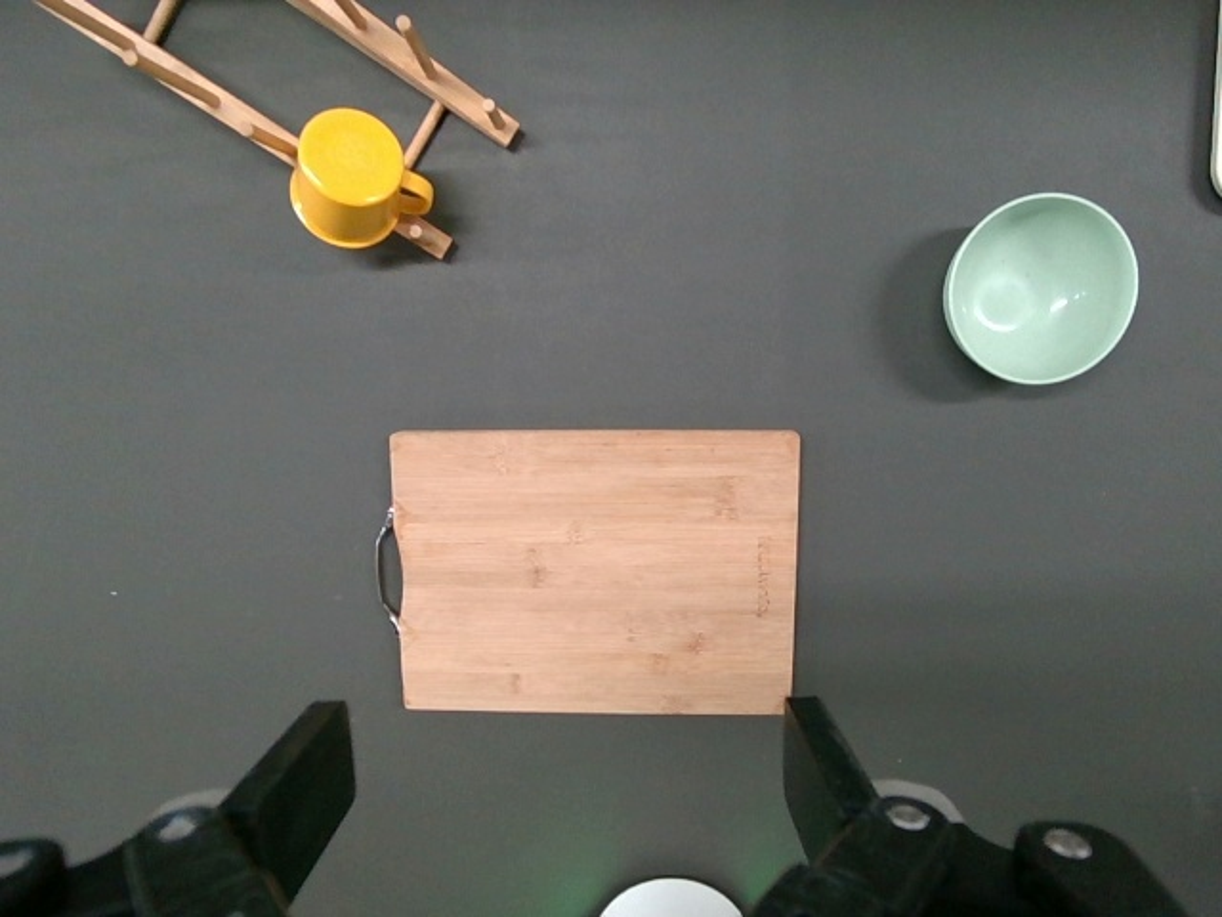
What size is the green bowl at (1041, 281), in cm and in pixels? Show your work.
Actual size ≈ 13.1 cm
Edge pixels: (973, 232), (1114, 346)
Apparent size = √((1114 − 973)² + (346 − 232)²) = 181 px
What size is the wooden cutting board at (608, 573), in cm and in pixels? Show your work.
Actual size ≈ 32.5 cm
Edge pixels: (403, 573), (795, 573)
Apparent size = 795 − 403 = 392 px
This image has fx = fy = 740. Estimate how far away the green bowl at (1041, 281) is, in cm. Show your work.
Distance from the camera = focal length × actual size / apparent size = 740 × 13.1 / 181 = 53.6 cm
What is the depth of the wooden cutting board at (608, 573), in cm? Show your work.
Distance from the camera = focal length × actual size / apparent size = 740 × 32.5 / 392 = 61.4 cm
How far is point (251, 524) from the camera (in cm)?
62.8
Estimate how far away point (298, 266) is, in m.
0.597
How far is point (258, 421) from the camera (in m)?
0.616
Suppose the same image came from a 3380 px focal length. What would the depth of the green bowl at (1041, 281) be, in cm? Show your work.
Distance from the camera = focal length × actual size / apparent size = 3380 × 13.1 / 181 = 244.6 cm
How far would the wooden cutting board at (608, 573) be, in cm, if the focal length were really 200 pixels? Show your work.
Distance from the camera = focal length × actual size / apparent size = 200 × 32.5 / 392 = 16.6 cm
